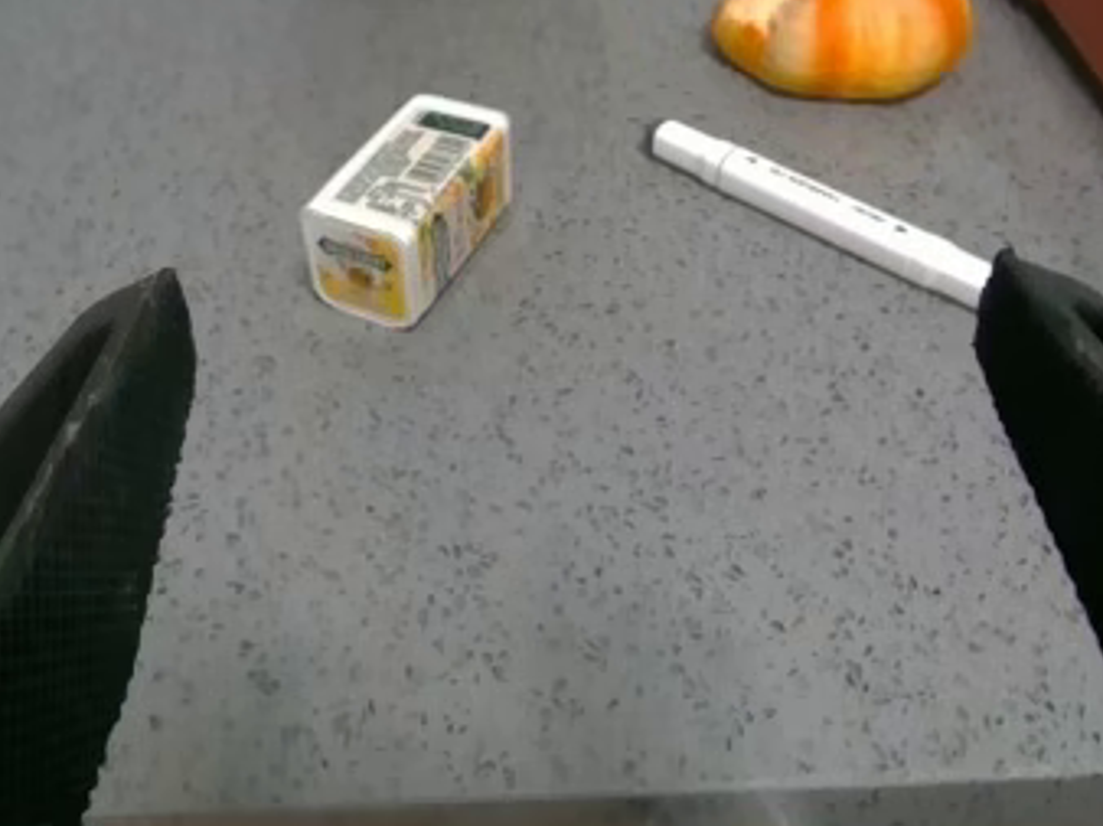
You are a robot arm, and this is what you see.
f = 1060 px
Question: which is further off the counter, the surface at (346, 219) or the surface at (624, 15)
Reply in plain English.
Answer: The surface at (346, 219) is higher.

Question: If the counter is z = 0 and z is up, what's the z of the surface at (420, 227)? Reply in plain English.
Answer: Its height is 0.039 metres.

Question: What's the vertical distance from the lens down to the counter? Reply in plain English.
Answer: The camera is at 0.253 metres.

